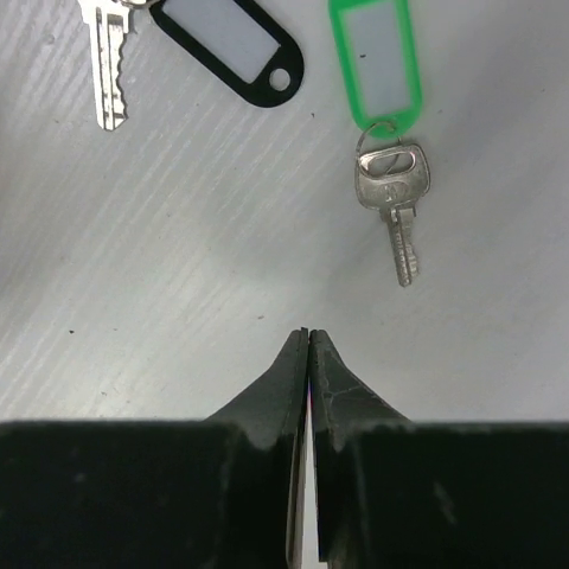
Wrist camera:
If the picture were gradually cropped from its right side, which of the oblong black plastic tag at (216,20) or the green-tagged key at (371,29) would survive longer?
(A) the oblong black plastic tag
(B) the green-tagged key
A

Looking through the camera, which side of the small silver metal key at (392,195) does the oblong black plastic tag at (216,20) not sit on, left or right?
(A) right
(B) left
A

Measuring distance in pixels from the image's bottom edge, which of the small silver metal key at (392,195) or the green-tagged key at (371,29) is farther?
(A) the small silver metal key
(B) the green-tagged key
B

